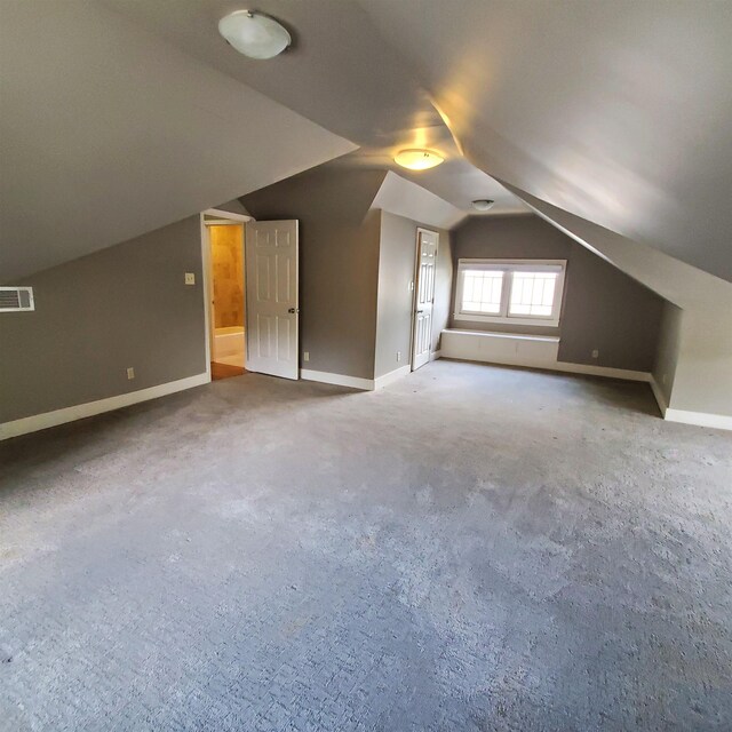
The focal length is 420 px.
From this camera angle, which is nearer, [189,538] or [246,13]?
[246,13]

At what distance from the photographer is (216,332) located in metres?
7.21

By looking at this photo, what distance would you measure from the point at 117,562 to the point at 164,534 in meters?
0.25

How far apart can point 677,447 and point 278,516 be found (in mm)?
3375

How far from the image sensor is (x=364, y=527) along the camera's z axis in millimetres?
2318

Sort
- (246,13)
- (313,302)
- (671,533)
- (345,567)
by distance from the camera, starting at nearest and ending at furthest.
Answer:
(246,13) < (345,567) < (671,533) < (313,302)

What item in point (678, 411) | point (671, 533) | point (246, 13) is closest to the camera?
point (246, 13)

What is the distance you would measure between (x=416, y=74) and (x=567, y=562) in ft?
8.08

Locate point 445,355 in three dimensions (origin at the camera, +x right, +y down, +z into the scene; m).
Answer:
(1.35, -0.19, 7.13)

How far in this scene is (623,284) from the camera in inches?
237

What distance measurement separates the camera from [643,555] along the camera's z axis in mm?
2162

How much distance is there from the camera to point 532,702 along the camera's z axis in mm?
1395

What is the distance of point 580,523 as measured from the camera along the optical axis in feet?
7.97

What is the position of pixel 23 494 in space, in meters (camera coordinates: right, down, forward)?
(-2.04, 0.77, 2.50)

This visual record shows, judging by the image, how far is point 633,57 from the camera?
30.9 inches

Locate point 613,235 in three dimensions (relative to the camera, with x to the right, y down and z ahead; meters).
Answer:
(2.25, -1.19, 3.80)

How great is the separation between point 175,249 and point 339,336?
2.01 metres

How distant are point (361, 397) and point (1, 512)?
313cm

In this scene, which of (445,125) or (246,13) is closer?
(246,13)

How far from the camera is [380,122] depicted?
8.73ft

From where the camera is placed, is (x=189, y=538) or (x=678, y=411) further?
(x=678, y=411)

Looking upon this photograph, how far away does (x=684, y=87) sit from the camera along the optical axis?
0.77 meters

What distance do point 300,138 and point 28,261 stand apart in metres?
2.08
